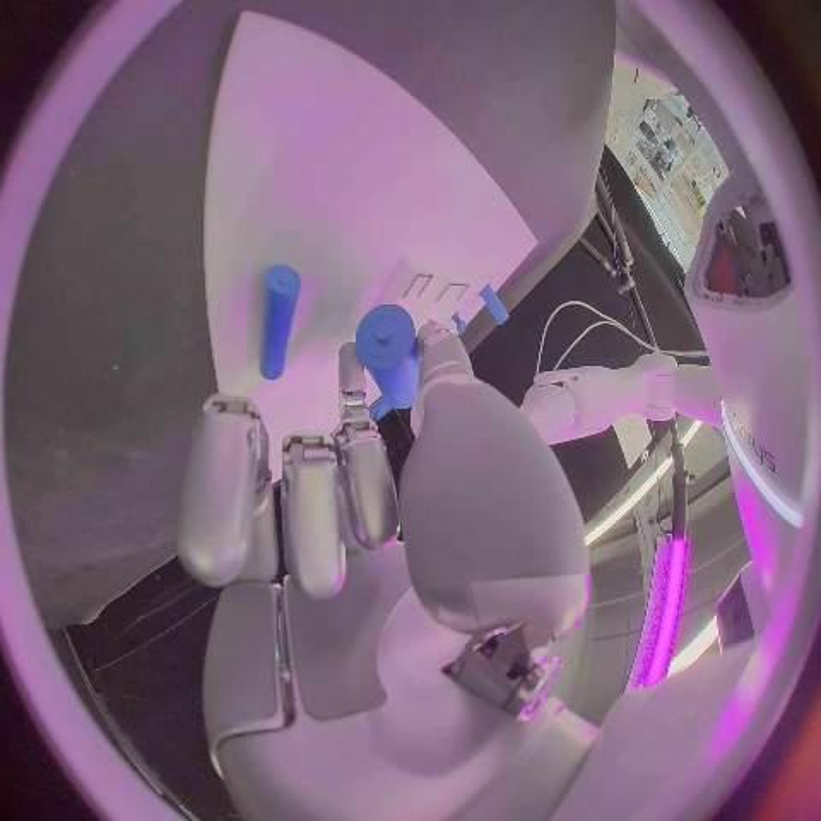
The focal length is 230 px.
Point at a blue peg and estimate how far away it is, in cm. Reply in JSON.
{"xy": [277, 320], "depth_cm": 8.3}
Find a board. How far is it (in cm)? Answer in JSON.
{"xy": [341, 156], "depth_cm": 6.0}
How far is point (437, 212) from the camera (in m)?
0.11
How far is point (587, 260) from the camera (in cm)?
54.0
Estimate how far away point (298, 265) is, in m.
0.09
